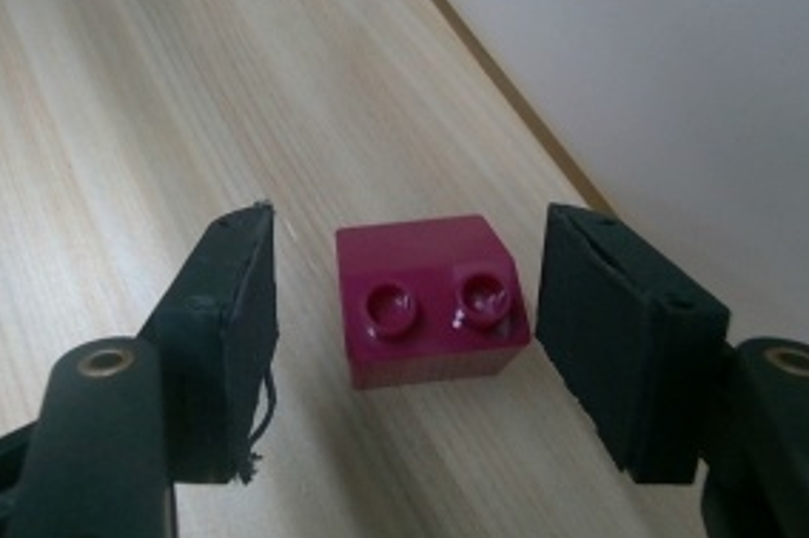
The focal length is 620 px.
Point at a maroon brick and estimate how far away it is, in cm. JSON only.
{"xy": [434, 297], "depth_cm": 9.1}
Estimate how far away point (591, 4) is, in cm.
11.2
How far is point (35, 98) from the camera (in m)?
0.163
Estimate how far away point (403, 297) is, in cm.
9.1
